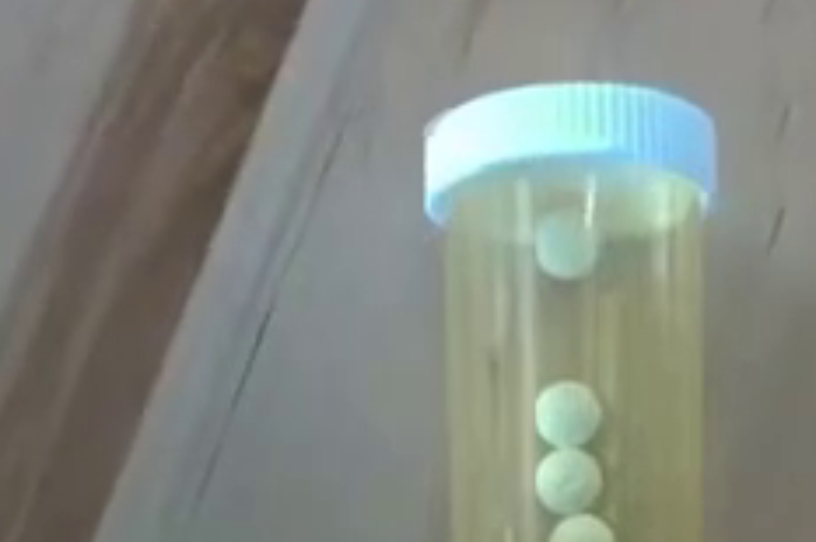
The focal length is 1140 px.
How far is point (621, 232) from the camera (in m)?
0.103
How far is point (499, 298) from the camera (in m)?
0.104
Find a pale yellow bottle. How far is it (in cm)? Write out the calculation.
Position in the image: (569, 166)
Edges: (453, 470), (698, 470)
Span in the image = 698 - 453 = 245 px
Real span ≈ 2.2 cm
Depth = focal length · real span / span in the image = 1140 · 2.2 / 245 = 10.2 cm
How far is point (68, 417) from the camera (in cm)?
10.9
